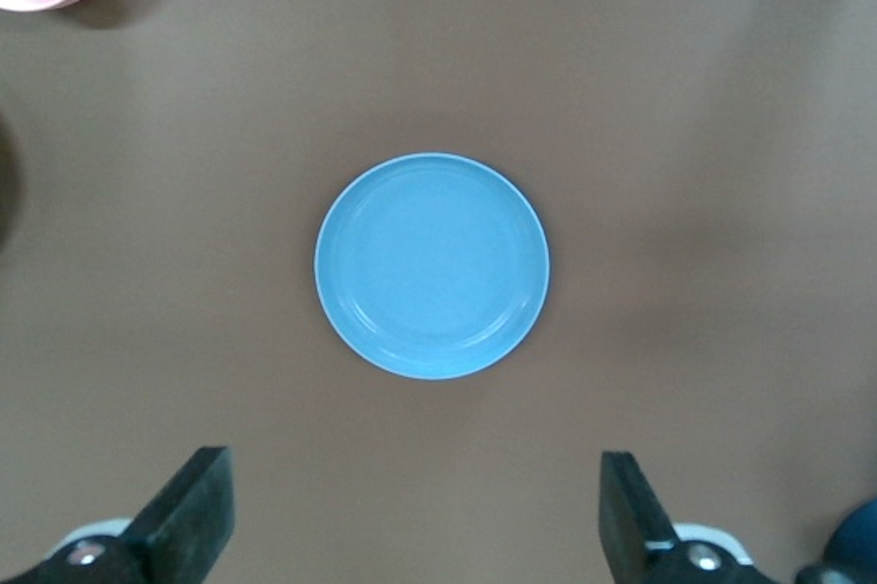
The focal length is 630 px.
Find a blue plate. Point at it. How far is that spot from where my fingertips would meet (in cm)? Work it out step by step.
Where the fingertips would meet: at (422, 466), depth ~ 16.4 cm
Blue plate: at (432, 256), depth ~ 54.7 cm
Ahead = object depth - fingertip depth = 54.7 - 16.4 = 38.3 cm
Right of the fingertips ~ -1.6 cm
Down from the fingertips ~ -4.4 cm
Total distance = sqrt(ahead**2 + right**2 + down**2) = sqrt(38.3**2 + (-1.6)**2 + (-4.4)**2) = 38.6 cm
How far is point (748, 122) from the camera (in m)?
0.525
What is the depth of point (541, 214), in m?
0.544
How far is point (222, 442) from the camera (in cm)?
59.3
